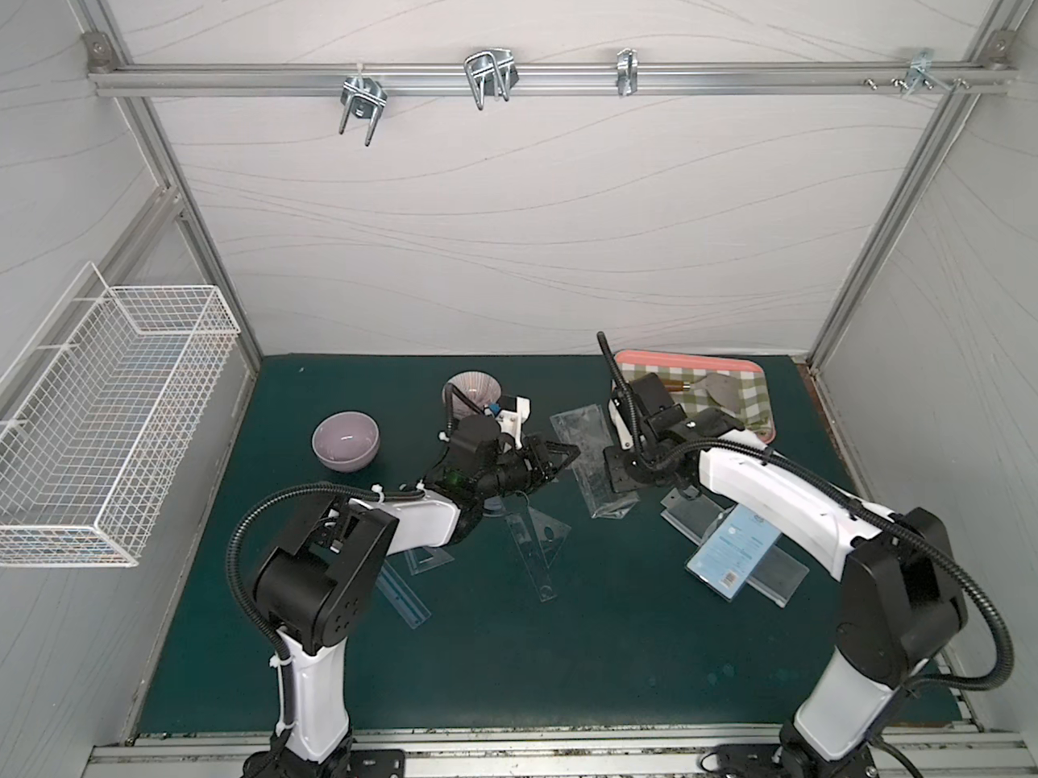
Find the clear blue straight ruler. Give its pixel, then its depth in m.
(402, 599), 0.907 m
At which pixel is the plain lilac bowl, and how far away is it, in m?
(342, 440), 1.065 m
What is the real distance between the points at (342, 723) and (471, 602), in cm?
28.4
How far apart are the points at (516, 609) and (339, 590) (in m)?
0.444
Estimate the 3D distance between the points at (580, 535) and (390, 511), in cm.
47.7
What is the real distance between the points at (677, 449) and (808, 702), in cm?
31.2
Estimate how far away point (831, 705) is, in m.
0.603
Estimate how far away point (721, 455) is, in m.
0.602
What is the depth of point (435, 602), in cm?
91.1
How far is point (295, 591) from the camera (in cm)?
51.6
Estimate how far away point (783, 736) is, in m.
0.693
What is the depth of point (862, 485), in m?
1.095
